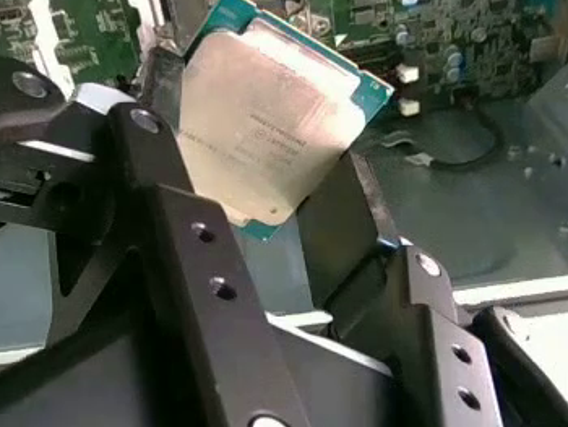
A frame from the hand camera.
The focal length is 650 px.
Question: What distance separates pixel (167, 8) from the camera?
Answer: 12.7 inches

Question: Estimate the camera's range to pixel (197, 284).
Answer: 3.0 inches

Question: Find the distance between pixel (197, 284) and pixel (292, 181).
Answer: 3.2 inches

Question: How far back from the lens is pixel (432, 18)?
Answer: 13.6 inches

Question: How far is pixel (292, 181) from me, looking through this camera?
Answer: 6.1 inches

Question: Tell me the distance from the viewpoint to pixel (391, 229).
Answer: 5.3 inches

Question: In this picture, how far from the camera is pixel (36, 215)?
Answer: 3.9 inches

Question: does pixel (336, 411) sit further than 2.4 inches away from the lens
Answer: yes

